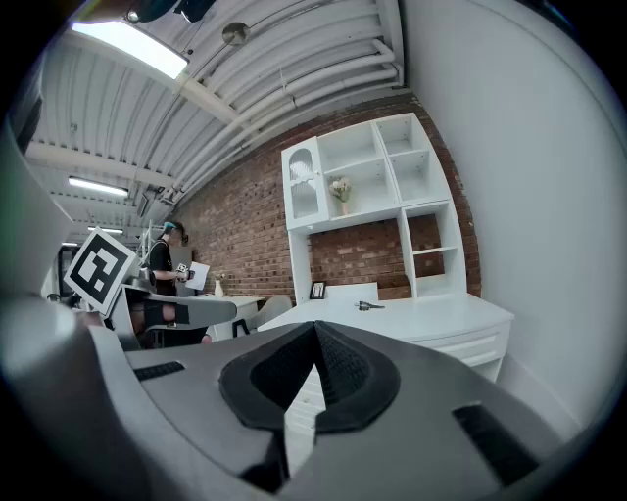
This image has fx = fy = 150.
Query: Checking: how far is the point at <358, 335> from my camera right now, in cm?
Result: 8.1 centimetres.
Query: Depth to the point at <309, 282>, please. Report lengths in cm.
Result: 113.0 centimetres.
Query: What's the z-distance of the point at <185, 191> from the camera, in cm?
Result: 227.2 centimetres.
Query: Check whether the distance from the camera to the point at <296, 122> exceeds 68 centimetres. Write 1 for yes and 0 for no.
Result: 1
Query: depth check: the point at <362, 345> vs the point at <438, 255>, which is farther
Result: The point at <438, 255>.
Query: Estimate the real-world distance between the point at <438, 255> and the point at <185, 191>. Report lengths in cm.
Result: 390.2 centimetres.
Query: depth of the point at <330, 146>
Report lengths in cm.
Result: 100.8 centimetres.
Query: What's the spatial distance between the point at <358, 335> and the point at <296, 122>, in cm?
Result: 203.1 centimetres.
